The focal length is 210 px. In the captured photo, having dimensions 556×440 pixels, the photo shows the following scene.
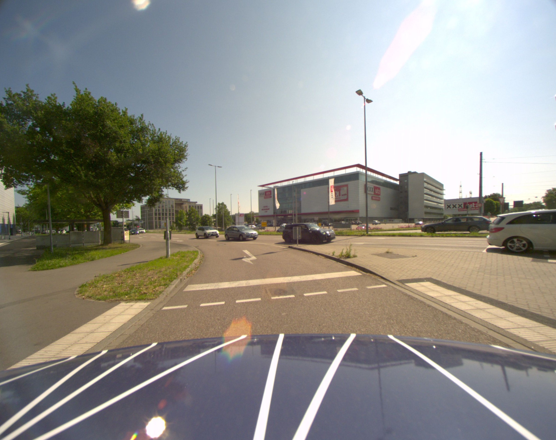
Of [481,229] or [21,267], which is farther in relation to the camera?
[21,267]

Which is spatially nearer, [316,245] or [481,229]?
[481,229]

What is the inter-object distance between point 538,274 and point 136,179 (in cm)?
1884

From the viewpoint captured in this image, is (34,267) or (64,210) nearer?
(34,267)

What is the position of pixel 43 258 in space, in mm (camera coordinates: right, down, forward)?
(-14085, 2335, 12944)

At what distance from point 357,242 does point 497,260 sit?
24.1 ft

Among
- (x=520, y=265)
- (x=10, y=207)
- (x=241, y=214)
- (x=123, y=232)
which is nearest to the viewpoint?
(x=520, y=265)

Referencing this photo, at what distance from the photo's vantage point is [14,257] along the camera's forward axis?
45.0ft

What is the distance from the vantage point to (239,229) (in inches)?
822

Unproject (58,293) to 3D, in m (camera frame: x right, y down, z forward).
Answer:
(-5.89, 1.98, 5.73)

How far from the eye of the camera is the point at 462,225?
57.4 feet

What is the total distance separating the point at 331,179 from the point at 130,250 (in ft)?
116

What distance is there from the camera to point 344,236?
1849cm

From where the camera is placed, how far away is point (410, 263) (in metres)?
6.88

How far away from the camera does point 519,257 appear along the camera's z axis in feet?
24.0

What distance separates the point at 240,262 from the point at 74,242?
1903 centimetres

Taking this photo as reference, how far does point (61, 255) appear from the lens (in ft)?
45.4

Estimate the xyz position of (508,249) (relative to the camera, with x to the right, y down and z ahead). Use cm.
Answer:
(849, 111, 759)

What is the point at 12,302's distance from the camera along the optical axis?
17.2ft

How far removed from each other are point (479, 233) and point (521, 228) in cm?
115

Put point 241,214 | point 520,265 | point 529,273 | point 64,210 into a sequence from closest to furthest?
1. point 529,273
2. point 520,265
3. point 64,210
4. point 241,214

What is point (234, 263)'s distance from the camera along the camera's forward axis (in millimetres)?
9222

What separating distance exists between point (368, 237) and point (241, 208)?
50374 mm
